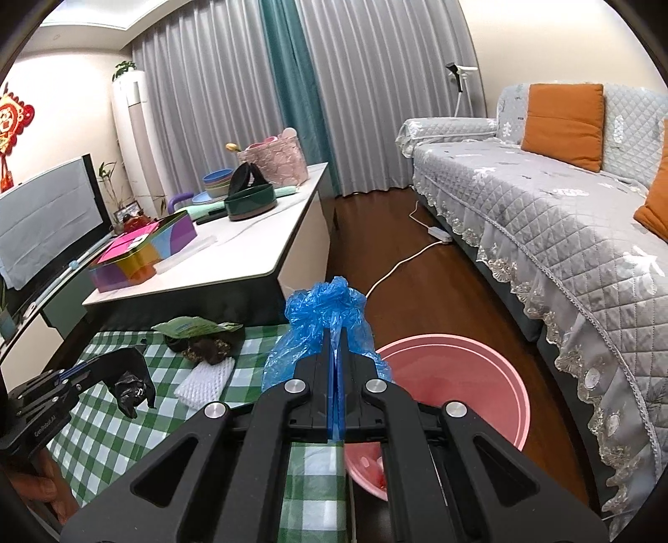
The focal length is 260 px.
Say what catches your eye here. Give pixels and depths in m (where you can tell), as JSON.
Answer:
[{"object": "black crumpled wrapper", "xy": [132, 386], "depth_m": 0.161}, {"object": "pink basin", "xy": [468, 376], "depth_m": 0.340}, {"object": "crumpled blue plastic bag", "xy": [326, 309], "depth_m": 0.133}, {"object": "white foam net", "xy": [205, 378]}]

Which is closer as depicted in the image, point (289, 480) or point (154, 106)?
point (289, 480)

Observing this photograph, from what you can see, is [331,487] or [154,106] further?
[154,106]

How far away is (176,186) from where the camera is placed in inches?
79.41

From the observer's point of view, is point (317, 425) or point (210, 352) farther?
point (210, 352)

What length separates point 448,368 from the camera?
361 millimetres

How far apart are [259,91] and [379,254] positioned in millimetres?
1708

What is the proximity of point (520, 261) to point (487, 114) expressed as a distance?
6.323 ft

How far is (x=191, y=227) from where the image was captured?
58.9 centimetres

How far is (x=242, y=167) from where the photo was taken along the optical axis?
2.379 ft

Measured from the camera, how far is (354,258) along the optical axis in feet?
3.938

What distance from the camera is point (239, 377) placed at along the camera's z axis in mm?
319

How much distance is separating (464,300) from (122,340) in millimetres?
1006

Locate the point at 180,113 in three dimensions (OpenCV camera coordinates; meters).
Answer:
(-1.405, -1.471, 1.697)

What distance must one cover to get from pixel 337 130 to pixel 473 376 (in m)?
2.041

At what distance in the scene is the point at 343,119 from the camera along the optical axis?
1.818 metres

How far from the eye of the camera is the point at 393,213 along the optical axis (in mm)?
1620

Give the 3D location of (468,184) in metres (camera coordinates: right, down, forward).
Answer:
(0.456, -0.304, 0.746)
